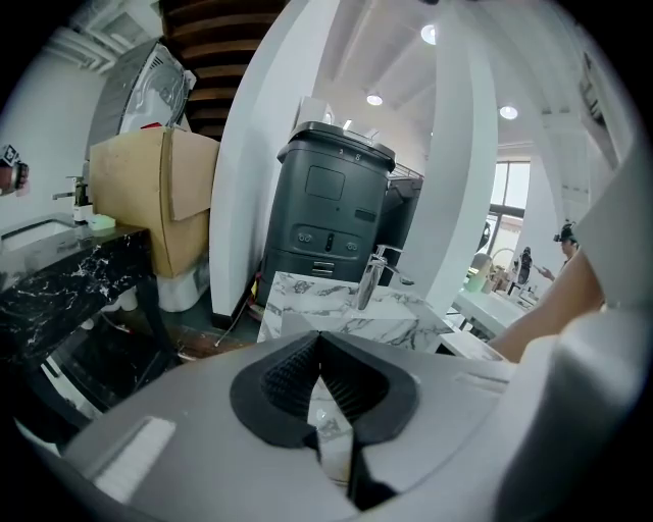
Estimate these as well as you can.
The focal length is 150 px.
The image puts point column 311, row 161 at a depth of fifty-eight centimetres.
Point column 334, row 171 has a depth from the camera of sixty-one centimetres.
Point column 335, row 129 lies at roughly fifty centimetres from the camera.
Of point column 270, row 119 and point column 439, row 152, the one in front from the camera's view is point column 439, row 152.
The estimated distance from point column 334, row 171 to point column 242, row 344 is ninety-one centimetres.
